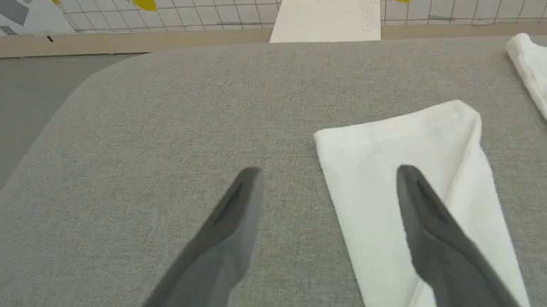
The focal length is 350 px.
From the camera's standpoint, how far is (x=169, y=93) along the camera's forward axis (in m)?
0.331

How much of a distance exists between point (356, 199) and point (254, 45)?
21.9 cm

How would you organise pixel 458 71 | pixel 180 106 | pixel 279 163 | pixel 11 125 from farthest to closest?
pixel 11 125
pixel 180 106
pixel 458 71
pixel 279 163

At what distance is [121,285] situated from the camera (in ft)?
0.705

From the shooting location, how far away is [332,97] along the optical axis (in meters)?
0.279

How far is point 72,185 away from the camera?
283 millimetres

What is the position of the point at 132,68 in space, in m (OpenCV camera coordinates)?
(-0.144, -0.088, 0.381)

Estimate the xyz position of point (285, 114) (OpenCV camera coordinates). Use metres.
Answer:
(0.010, -0.031, 0.278)

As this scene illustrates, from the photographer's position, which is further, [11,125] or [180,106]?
[11,125]

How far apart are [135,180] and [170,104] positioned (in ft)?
0.268

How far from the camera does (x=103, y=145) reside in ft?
0.999

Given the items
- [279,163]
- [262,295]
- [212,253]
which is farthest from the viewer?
[279,163]

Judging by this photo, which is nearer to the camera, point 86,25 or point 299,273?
point 299,273

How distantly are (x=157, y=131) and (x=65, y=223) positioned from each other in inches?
3.60

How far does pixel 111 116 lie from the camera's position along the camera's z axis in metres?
0.331

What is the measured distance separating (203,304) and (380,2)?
828 mm

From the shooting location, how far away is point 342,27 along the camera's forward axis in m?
0.705

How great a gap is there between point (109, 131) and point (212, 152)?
4.22 inches

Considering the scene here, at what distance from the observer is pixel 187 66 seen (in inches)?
14.18

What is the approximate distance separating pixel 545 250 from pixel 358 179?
110 mm

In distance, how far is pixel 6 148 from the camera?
92.3cm

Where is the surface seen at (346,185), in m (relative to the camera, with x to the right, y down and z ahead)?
(0.047, 0.020, 0.221)

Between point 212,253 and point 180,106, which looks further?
point 180,106
